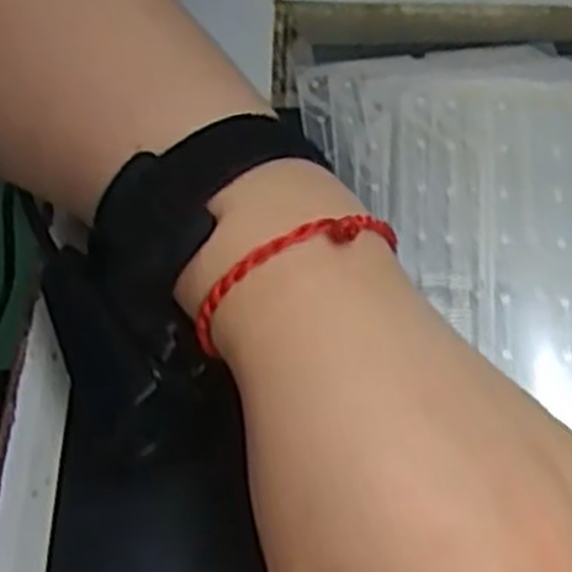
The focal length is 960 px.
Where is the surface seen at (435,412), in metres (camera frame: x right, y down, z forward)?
(0.036, 0.030, 0.235)

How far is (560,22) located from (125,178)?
0.772 feet

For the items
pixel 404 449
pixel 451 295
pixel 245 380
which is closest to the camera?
pixel 404 449

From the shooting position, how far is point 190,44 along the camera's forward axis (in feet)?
1.05

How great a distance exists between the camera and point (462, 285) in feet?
1.02

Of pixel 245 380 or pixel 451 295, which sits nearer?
pixel 245 380

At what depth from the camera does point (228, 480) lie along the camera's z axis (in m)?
0.31

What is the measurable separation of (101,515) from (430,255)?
0.429 feet

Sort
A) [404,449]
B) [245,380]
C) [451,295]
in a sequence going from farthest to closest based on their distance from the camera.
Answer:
[451,295] → [245,380] → [404,449]

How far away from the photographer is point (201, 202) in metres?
0.27

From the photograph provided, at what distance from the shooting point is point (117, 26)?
0.32m

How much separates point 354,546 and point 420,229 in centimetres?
12.4

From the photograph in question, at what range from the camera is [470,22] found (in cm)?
41.5

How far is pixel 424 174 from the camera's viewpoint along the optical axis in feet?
1.08

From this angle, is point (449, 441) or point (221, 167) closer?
point (449, 441)

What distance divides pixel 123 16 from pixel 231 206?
0.311 feet

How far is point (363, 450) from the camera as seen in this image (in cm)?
23.0

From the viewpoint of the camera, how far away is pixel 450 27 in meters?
0.41

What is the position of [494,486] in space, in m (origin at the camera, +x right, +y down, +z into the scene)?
(0.049, 0.047, 0.230)

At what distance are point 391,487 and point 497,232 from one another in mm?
120

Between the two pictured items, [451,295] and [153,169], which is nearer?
[153,169]

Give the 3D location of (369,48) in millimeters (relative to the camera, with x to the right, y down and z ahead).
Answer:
(36, -102, 406)

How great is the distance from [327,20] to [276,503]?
24.6cm
